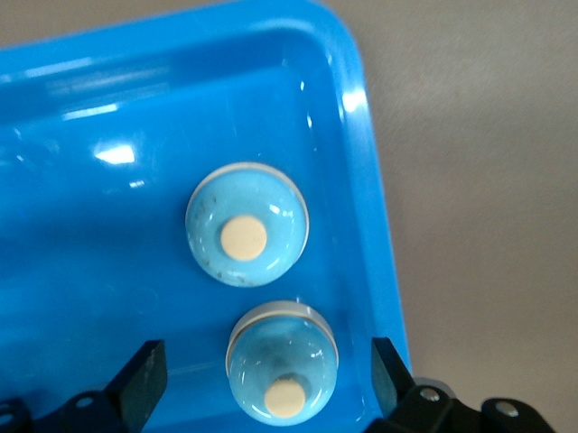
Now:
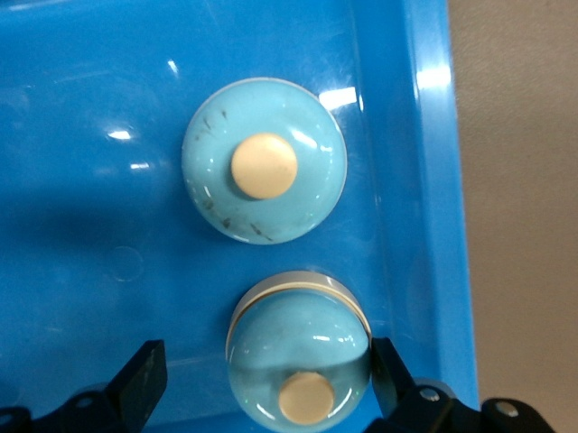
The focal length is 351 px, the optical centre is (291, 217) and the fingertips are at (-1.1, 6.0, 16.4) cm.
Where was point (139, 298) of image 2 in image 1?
[155, 324]
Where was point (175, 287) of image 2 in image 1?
[184, 315]
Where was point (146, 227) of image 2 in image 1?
[160, 271]
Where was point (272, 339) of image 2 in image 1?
[260, 355]
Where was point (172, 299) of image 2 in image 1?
[182, 324]
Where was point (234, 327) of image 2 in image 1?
[232, 346]
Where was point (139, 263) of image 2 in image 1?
[155, 300]
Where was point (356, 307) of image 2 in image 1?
[326, 327]
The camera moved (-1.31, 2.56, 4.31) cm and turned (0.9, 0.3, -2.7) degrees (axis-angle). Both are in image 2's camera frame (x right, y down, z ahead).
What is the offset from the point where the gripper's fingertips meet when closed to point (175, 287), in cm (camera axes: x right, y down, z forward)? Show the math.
Same point in image 1: (184, 315)
Lens distortion: small
With the camera's turn undone = (184, 315) rotated by (-0.9, -0.3, 2.7) degrees = (177, 316)
Parallax in y = 316 - 287 = 29 px
Pixels from centre = 316 - 217 = 99 px
Depth = (focal length * move down - pixels from centre * move ahead) / parallax = (351 * 2.56 - 99 * 4.31) / 29 = (898.56 - 426.69) / 29 = 471.87 / 29 = 16.3 cm
Right of the camera = (x - centre x) * depth / focal length = (175 - 291) * 16.3 / 351 = -5.4 cm
Down from the camera = (y - centre y) * depth / focal length = (287 - 217) * 16.3 / 351 = 3.3 cm
Offset = (right, down, depth) - fingertips = (-5.4, 3.3, 16.3) - (-1.1, 6.0, 16.4) = (-4.3, -2.7, -0.1) cm
Is that point where the fingertips would close? no
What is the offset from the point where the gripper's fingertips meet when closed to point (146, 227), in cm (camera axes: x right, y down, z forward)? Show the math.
Same point in image 1: (160, 271)
Lens distortion: small
With the camera's turn undone = (160, 271) rotated by (-0.9, -0.3, 2.7) degrees = (155, 270)
Parallax in y = 270 - 227 = 43 px
Pixels from centre = 270 - 217 = 53 px
Depth = (focal length * move down - pixels from centre * move ahead) / parallax = (351 * 2.56 - 53 * 4.31) / 43 = (898.56 - 228.43) / 43 = 670.13 / 43 = 15.6 cm
Right of the camera = (x - centre x) * depth / focal length = (146 - 291) * 15.6 / 351 = -6.4 cm
Down from the camera = (y - centre y) * depth / focal length = (227 - 217) * 15.6 / 351 = 0.4 cm
Offset = (right, down, depth) - fingertips = (-6.4, 0.4, 15.6) - (-1.1, 6.0, 16.4) = (-5.3, -5.6, -0.8) cm
Is that point where the fingertips would close? no
